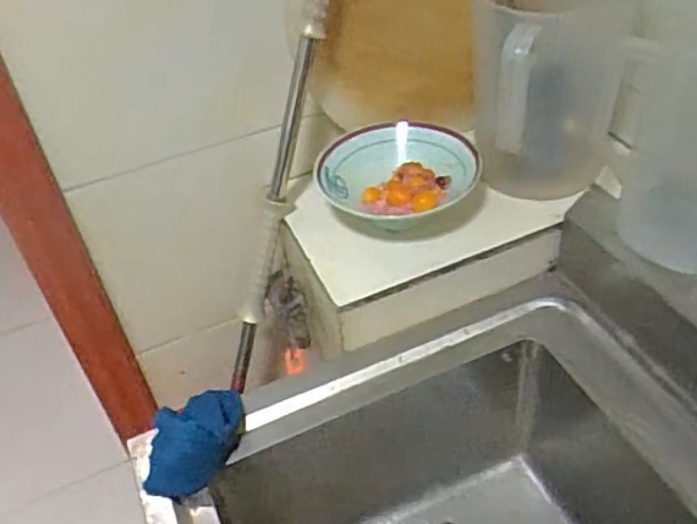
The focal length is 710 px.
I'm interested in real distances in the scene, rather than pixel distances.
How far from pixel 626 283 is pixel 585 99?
22.3 centimetres

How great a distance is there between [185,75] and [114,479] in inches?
38.25

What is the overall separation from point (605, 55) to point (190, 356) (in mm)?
720

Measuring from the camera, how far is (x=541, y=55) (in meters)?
0.766

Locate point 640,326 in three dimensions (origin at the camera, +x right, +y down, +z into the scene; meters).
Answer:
(0.340, 0.075, 0.828)

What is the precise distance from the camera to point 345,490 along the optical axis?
2.855 ft

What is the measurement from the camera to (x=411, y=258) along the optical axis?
859 mm

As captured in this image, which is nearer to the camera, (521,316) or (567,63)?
(567,63)

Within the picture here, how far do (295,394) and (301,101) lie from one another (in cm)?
38.2

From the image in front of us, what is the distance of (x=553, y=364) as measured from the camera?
878 millimetres

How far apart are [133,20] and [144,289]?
372 mm

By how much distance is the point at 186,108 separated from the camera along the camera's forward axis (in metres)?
1.015

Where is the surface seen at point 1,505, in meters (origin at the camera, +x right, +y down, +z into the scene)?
(-0.754, 0.528, 1.545)

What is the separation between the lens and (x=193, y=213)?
0.954 m

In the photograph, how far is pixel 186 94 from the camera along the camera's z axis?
3.267ft

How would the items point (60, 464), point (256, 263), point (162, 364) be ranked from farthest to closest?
point (60, 464) > point (162, 364) > point (256, 263)

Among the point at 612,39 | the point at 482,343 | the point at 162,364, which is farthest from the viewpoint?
the point at 162,364

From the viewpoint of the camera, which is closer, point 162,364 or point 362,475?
point 362,475

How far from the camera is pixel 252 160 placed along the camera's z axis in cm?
94.3

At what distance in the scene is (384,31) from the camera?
0.877 meters

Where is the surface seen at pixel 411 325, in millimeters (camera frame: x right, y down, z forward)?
(77, 77, 864)

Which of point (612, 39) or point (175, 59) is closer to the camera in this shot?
point (612, 39)
